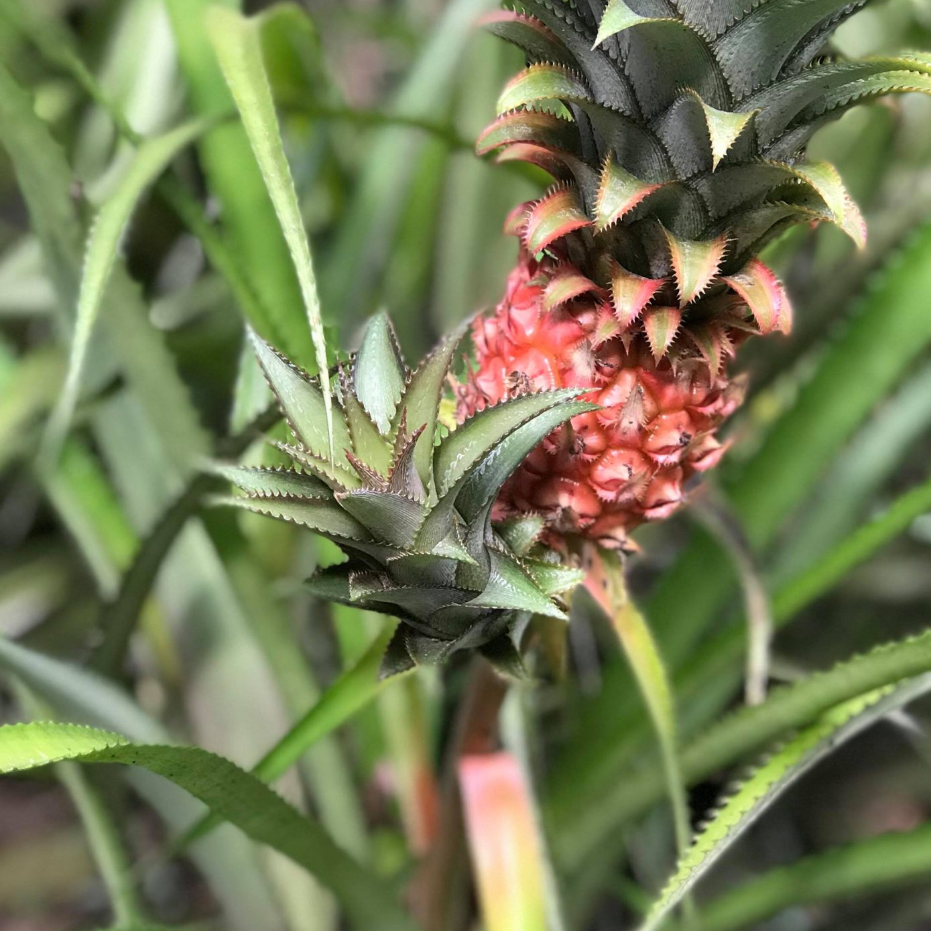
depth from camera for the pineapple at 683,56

roughly 36.1 cm

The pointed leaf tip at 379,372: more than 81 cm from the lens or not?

no

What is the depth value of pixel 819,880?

roughly 49.6 cm

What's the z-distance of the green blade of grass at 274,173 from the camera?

roughly 35.1 cm

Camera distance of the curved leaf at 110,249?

roughly 39.5 cm

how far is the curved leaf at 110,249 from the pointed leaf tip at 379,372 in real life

roughly 7.8 cm

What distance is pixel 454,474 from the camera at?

roughly 35.2 cm

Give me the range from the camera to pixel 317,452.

roughly 36.0 cm

